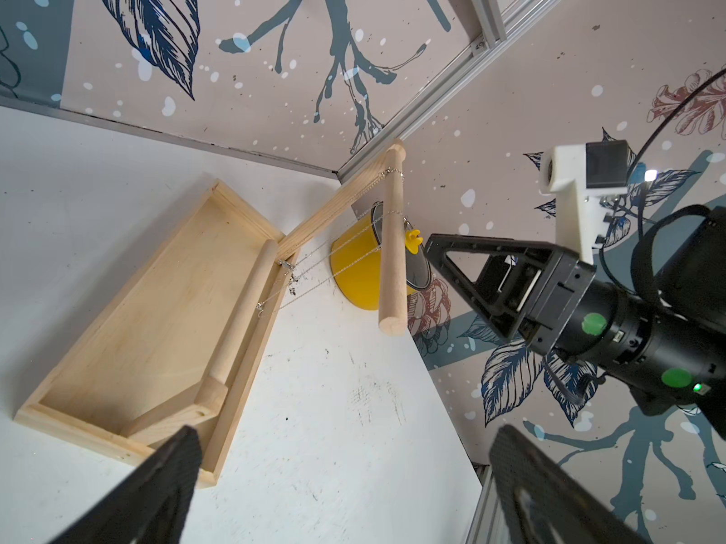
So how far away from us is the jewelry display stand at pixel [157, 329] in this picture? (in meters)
0.303
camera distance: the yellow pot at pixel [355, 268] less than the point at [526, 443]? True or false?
False.
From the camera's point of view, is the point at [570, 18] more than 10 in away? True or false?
True.
